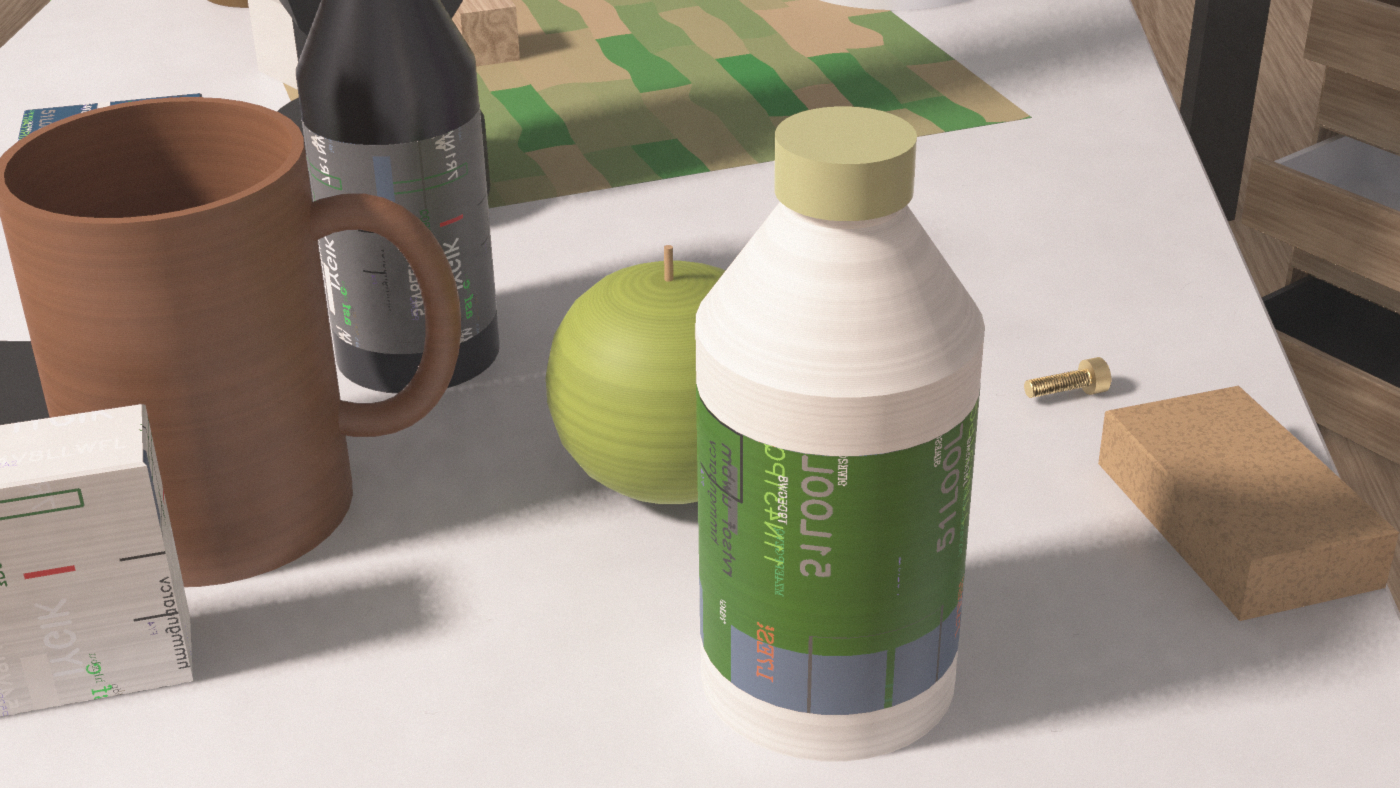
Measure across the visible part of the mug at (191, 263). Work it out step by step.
Physical size ≈ 12.1 cm
Endpoints: (74, 115), (349, 461)
Size in the image = √((349 - 74)² + (461 - 115)²) = 442 px
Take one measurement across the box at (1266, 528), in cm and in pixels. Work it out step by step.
Physical size ≈ 8.2 cm
Endpoints: (1133, 406), (1342, 597)
Size in the image = √((1342 - 1133)² + (597 - 406)²) = 283 px
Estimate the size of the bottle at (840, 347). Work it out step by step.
Physical size ≈ 15.6 cm
Endpoints: (840, 107), (840, 760)
Size in the image = 760 - 107 = 653 px
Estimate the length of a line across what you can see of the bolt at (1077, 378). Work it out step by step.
Physical size ≈ 2.9 cm
Endpoints: (1024, 389), (1110, 372)
Size in the image = √((1110 - 1024)² + (389 - 372)²) = 88 px
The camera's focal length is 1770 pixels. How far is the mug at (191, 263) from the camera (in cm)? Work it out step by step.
Distance = focal length × physical size / size in the image = 1770 × 12.1 / 442 = 48.5 cm
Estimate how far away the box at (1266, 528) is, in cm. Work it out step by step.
Distance = focal length × physical size / size in the image = 1770 × 8.2 / 283 = 51.3 cm
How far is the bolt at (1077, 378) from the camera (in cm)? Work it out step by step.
Distance = focal length × physical size / size in the image = 1770 × 2.9 / 88 = 58.3 cm
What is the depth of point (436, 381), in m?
0.50
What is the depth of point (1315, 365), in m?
1.96
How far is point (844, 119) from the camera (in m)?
0.38
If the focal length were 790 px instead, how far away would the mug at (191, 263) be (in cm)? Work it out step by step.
Distance = focal length × physical size / size in the image = 790 × 12.1 / 442 = 21.6 cm
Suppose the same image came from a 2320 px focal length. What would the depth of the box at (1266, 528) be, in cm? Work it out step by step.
Distance = focal length × physical size / size in the image = 2320 × 8.2 / 283 = 67.2 cm
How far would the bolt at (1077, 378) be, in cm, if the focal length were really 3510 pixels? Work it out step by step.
Distance = focal length × physical size / size in the image = 3510 × 2.9 / 88 = 115.7 cm
